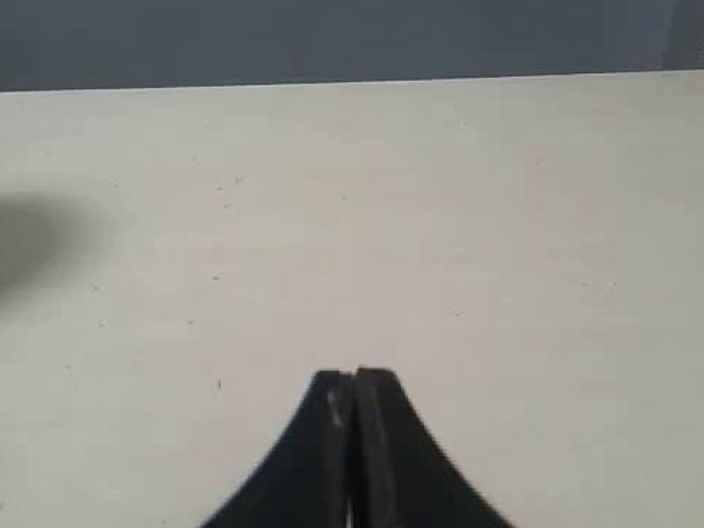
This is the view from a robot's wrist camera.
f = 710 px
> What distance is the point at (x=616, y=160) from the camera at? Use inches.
21.1
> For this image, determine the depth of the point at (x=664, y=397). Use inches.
13.8
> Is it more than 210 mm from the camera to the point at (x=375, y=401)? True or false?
False.
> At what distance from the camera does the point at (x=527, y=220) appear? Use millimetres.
476
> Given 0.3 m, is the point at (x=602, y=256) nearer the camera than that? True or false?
False.
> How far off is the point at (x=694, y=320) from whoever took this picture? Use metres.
0.395
